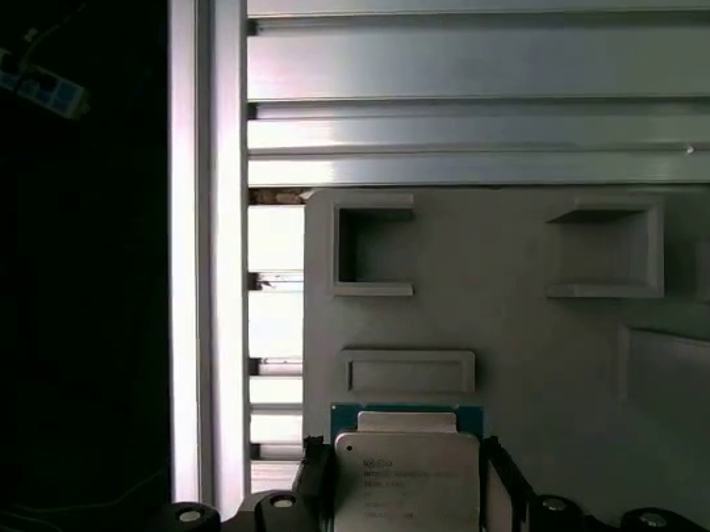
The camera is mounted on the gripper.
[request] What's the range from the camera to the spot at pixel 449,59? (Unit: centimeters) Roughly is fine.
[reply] 24
